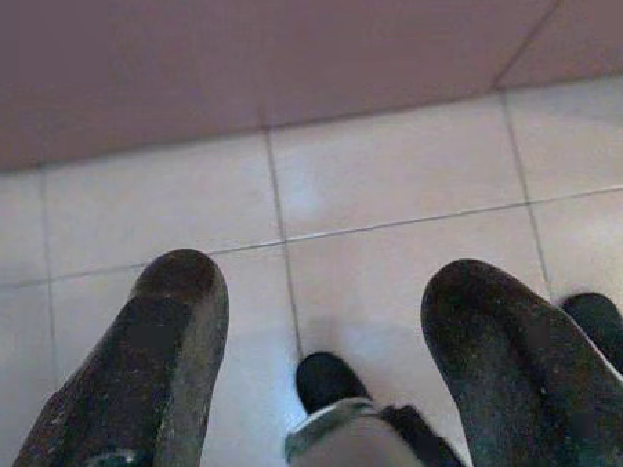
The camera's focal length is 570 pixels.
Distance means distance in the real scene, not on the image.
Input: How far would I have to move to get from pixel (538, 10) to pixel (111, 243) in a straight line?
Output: around 0.512 m
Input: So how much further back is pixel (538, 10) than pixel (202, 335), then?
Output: around 0.404 m
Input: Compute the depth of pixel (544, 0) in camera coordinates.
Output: around 0.471 m
